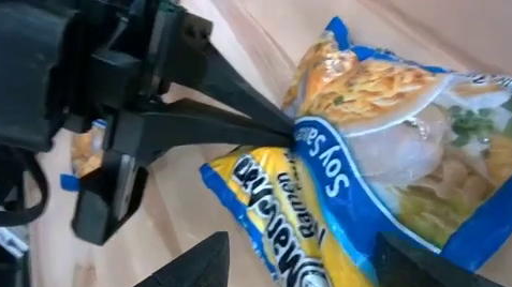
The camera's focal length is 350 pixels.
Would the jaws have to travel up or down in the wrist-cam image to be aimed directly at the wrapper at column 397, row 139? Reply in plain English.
Up.

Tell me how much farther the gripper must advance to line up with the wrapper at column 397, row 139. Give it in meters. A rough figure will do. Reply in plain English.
Roughly 0.03 m.

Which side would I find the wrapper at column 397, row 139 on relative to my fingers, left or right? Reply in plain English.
From what I can see, right.

